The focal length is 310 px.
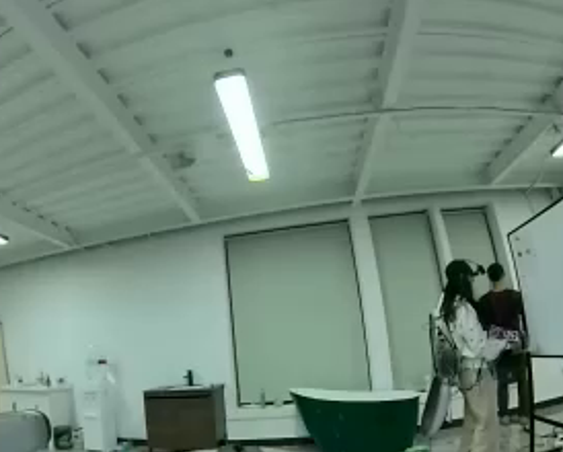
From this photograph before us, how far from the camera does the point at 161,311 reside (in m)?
3.304

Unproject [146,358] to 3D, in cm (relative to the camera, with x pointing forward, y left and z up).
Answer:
(315.6, 155.8, -151.8)

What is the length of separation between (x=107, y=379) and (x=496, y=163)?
5.052 m

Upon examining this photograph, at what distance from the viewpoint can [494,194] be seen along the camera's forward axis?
3.346m

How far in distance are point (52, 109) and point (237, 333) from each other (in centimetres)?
274.0

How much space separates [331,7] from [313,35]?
0.205 meters

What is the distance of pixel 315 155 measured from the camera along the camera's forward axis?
9.601 ft

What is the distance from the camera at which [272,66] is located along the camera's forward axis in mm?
1979

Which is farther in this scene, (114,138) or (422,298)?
(422,298)

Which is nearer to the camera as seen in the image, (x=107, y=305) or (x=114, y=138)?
(x=114, y=138)

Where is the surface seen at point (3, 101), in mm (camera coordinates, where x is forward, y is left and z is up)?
(1592, 1809, 942)

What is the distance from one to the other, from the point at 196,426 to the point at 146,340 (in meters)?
1.160

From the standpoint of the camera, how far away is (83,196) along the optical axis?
287.4 cm

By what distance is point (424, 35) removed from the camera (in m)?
1.842

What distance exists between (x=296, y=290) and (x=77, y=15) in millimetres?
2987

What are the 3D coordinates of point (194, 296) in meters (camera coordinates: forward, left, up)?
(3.332, 0.981, -0.787)

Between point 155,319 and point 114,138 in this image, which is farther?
point 155,319

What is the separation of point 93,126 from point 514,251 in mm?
3235

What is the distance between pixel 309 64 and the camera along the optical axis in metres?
2.009

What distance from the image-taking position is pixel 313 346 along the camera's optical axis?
316.0 centimetres

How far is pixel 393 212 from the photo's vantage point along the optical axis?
3.432 metres
